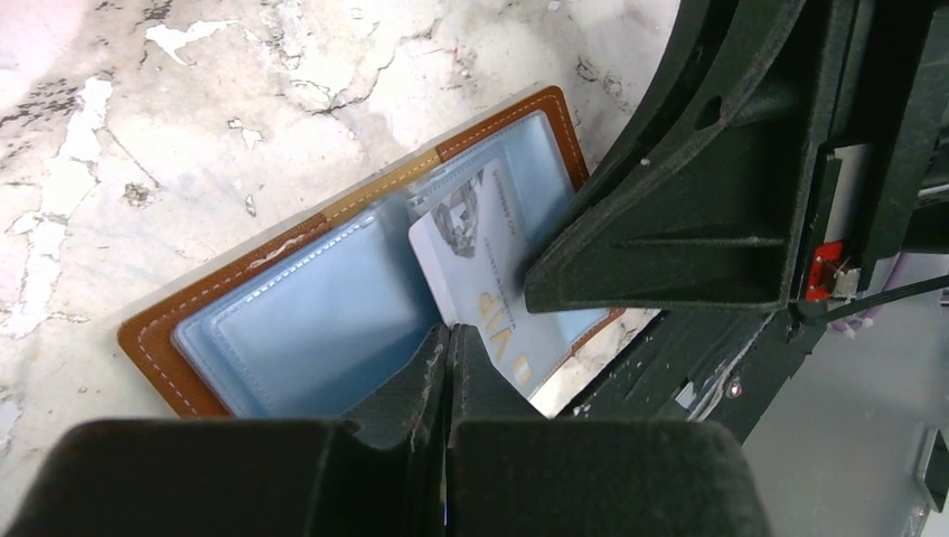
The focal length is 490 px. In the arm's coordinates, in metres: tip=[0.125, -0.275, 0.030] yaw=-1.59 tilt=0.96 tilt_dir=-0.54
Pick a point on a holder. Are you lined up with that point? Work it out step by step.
Holder: at (269, 314)
Where the gripper would land if lowered vertically: (423, 325)
Error right in the picture ≈ -0.051 m
Error up in the picture ≈ 0.009 m
Picture right, in the arm's axes = (cos(yaw), sin(yaw)) = (cos(-1.59), sin(-1.59)) = (-0.019, -1.000)
Picture up, in the arm's axes = (-sin(yaw), cos(yaw)) = (1.000, -0.019)
Move = error right × picture right + error up × picture up = -0.051 × (-0.019, -1.000) + 0.009 × (1.000, -0.019) = (0.010, 0.051) m
Target = tip + move = (0.125, -0.275) + (0.010, 0.051) = (0.135, -0.224) m
Distance to move = √(0.010² + 0.051²) = 0.052 m
Lined up (within 0.02 m)? 0.052 ≥ 0.02, so no
